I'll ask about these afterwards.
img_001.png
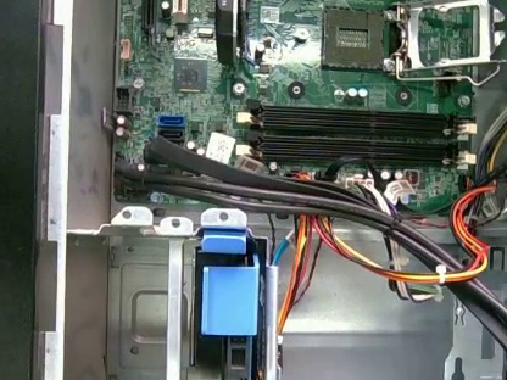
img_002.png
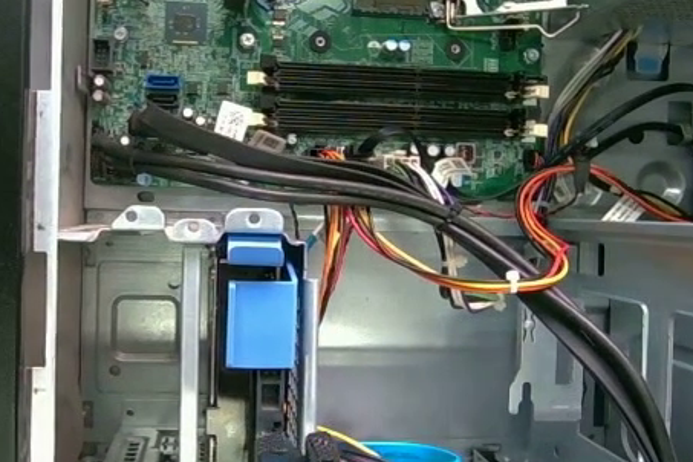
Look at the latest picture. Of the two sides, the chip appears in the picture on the left.
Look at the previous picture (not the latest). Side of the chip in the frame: right.
